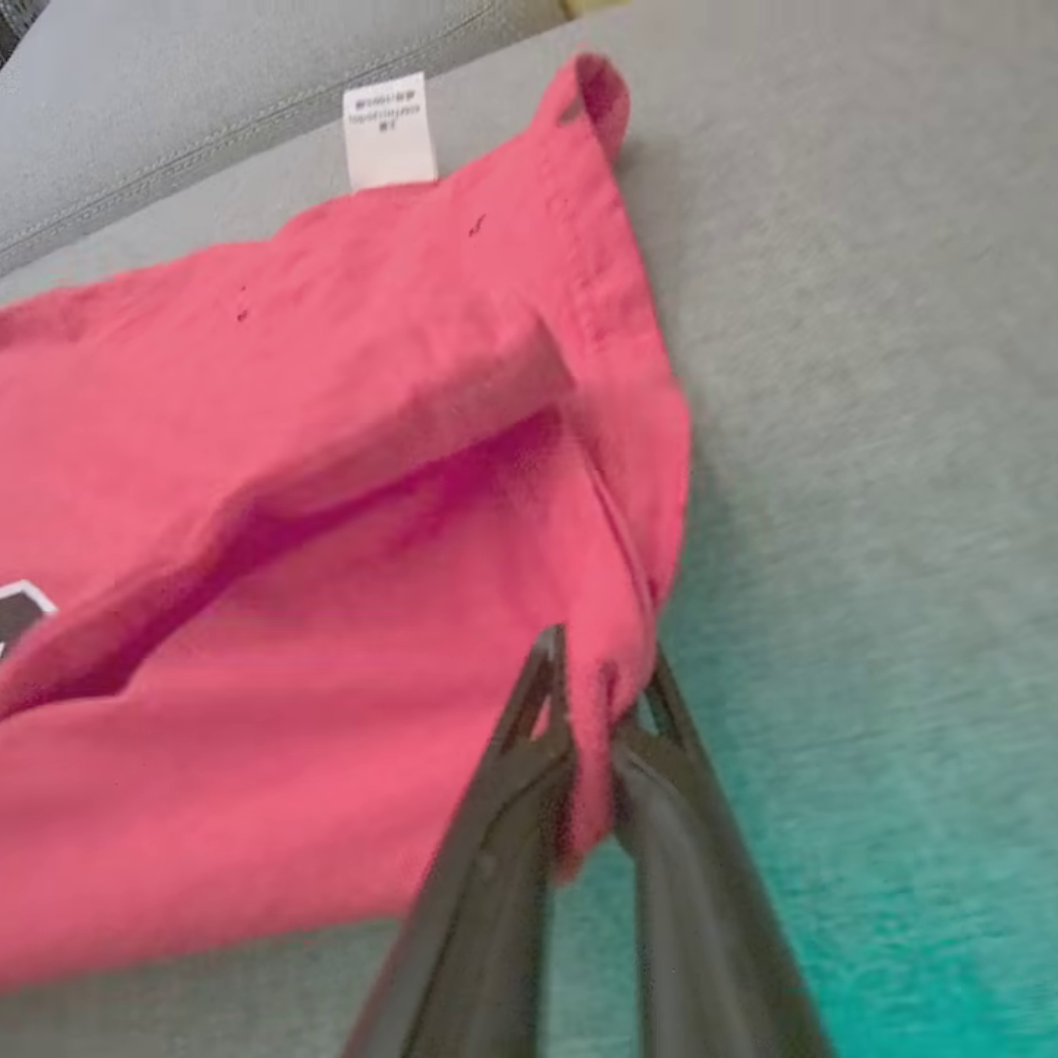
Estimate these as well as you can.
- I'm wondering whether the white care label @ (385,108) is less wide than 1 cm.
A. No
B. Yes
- A
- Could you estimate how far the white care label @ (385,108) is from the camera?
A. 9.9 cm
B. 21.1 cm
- B
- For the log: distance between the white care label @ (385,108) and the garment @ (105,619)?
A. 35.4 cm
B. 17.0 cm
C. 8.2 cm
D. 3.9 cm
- B
